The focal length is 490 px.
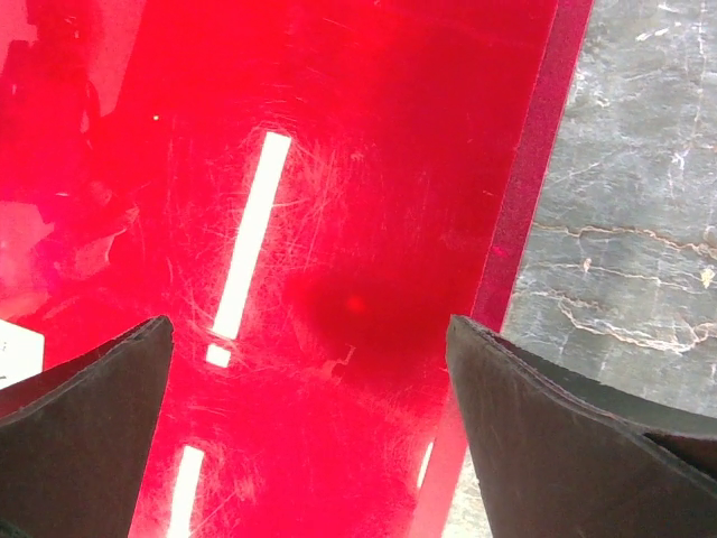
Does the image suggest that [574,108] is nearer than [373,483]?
Yes

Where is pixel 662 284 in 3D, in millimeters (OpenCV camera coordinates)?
(94, 5, 159)

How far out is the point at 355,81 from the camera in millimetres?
176

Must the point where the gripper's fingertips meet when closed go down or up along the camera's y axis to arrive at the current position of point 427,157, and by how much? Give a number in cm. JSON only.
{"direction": "up", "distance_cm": 5.7}

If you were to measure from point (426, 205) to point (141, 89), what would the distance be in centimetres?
13.1

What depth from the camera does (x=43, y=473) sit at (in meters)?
0.074

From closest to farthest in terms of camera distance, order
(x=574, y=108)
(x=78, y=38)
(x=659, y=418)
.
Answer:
(x=659, y=418), (x=574, y=108), (x=78, y=38)

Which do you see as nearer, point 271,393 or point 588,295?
point 588,295

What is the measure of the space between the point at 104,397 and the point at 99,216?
0.468 ft

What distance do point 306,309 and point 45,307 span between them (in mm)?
139

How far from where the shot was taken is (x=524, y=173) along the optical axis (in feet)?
0.543

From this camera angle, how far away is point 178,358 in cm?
21.0

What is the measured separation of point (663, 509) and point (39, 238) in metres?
0.256

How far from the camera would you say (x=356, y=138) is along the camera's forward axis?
7.01 inches

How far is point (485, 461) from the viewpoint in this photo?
0.394ft

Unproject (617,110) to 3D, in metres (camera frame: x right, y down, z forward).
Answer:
(0.079, -0.049, 0.157)

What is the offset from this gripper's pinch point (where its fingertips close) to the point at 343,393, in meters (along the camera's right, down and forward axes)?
(0.010, 0.032, 0.042)

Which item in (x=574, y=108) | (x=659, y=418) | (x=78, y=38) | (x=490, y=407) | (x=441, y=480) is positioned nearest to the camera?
(x=659, y=418)

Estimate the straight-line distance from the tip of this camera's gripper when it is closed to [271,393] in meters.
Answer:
0.065

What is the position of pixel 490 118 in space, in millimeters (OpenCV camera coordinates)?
(43, -50, 166)

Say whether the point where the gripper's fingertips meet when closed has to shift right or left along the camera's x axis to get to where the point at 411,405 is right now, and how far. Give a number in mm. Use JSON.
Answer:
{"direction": "right", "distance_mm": 36}

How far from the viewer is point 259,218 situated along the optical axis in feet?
0.629

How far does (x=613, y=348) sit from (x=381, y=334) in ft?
0.250

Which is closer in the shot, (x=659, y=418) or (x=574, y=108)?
(x=659, y=418)

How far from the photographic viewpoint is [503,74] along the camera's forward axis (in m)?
0.164

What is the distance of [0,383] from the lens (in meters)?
0.228

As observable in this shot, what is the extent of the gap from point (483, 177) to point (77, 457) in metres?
0.142
